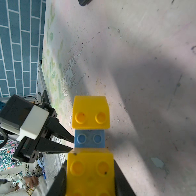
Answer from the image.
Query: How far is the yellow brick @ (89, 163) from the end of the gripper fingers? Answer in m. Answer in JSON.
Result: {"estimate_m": 0.025}
